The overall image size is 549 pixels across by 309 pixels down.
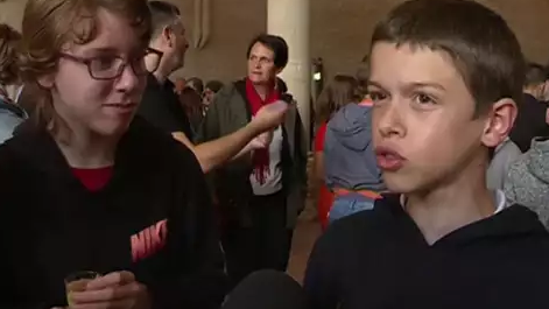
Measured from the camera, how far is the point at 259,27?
51.1 feet

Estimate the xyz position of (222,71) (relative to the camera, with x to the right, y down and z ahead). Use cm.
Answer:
(-98, -155, 1539)

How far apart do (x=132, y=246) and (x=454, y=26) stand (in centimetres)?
73

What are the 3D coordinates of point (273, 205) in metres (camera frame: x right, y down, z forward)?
(-0.01, 0.26, 4.11)

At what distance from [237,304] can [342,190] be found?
3.28 m

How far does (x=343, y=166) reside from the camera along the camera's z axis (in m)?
3.95

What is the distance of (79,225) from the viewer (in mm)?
1506

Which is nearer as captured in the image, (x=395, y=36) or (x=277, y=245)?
(x=395, y=36)

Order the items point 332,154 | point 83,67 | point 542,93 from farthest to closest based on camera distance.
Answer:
point 542,93 → point 332,154 → point 83,67

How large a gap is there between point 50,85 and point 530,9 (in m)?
14.9

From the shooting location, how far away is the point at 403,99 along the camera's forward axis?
44.1 inches

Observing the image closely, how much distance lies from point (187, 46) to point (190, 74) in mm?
12346

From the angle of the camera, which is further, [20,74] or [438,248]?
[20,74]

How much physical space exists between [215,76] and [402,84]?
1433 centimetres

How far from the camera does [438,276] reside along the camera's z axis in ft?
3.79

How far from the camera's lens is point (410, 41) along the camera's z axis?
1.14m

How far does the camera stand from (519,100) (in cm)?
122

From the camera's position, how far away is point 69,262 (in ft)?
4.93

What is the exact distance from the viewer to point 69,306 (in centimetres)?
141

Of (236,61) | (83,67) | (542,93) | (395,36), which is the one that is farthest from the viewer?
(236,61)

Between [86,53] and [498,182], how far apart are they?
220 centimetres

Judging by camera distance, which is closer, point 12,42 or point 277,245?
point 12,42

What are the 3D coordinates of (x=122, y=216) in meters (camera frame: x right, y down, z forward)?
(-0.28, 0.11, 1.53)
